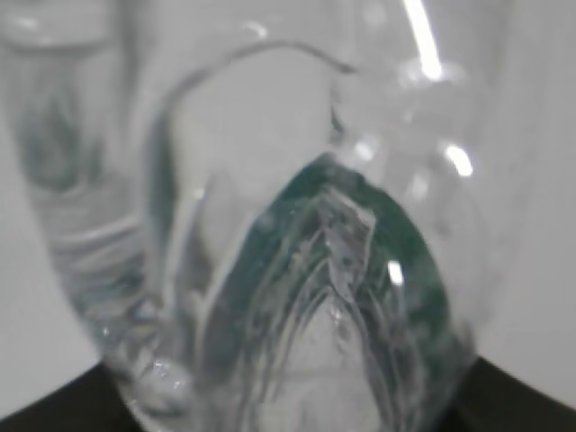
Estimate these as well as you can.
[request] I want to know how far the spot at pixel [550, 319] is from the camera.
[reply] Approx. 28.6 centimetres
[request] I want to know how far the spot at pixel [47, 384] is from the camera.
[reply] Approx. 28.6 centimetres
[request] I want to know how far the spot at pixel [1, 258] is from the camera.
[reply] Approx. 24.9 centimetres
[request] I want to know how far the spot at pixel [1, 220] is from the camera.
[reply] Approx. 24.5 centimetres
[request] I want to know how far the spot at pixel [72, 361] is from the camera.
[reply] Approx. 30.3 centimetres
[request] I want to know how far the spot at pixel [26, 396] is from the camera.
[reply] Approx. 27.4 centimetres
